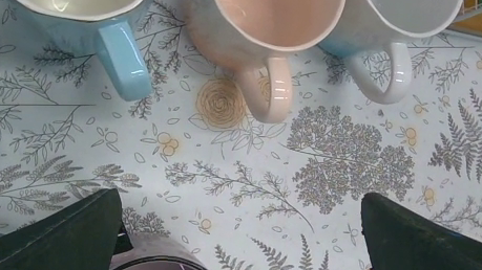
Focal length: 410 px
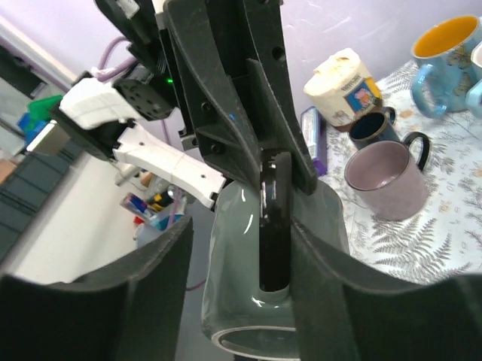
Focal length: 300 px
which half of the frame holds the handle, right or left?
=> right
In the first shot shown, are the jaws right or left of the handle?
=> right
